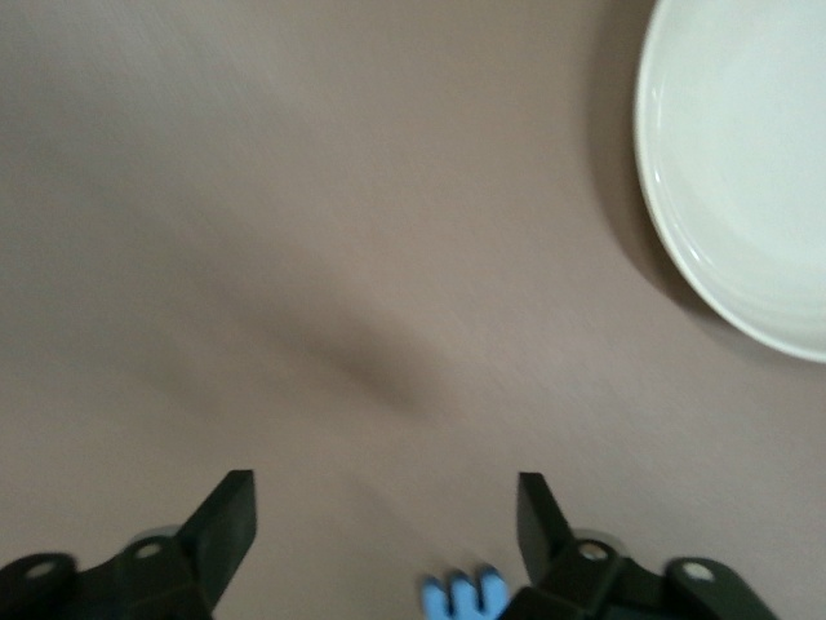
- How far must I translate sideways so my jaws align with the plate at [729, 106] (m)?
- right by 0.139m
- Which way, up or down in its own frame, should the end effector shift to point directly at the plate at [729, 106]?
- up
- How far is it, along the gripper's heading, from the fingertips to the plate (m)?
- around 0.054m
